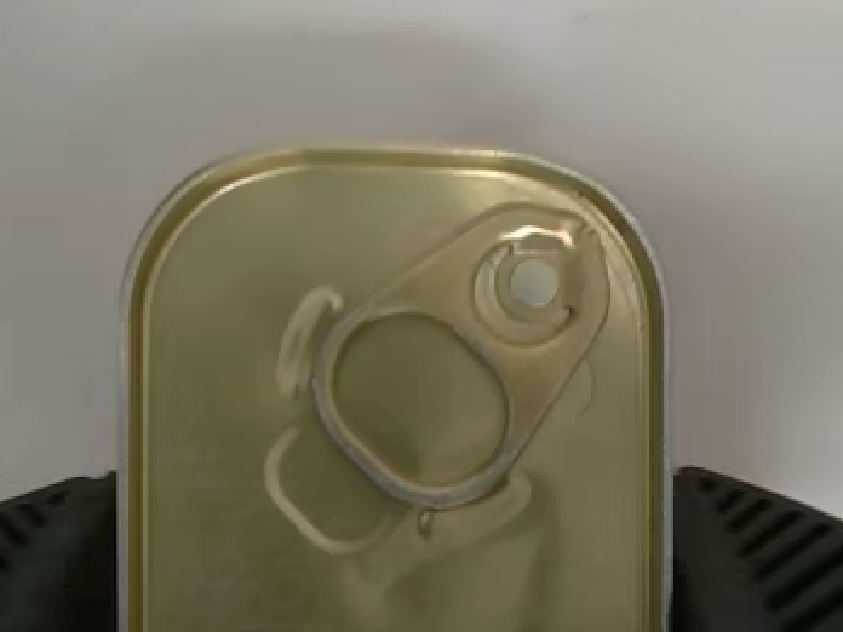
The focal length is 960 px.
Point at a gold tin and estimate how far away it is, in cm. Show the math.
Position in the image: (396, 475)
Edge pixels: (122, 583), (664, 583)
Span in the image = 664 - 122 = 542 px
True span: about 5.3 cm
Depth = focal length * true span / span in the image = 960 * 5.3 / 542 = 9.4 cm
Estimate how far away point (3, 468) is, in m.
0.136
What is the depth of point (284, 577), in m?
0.092
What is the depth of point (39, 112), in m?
0.136
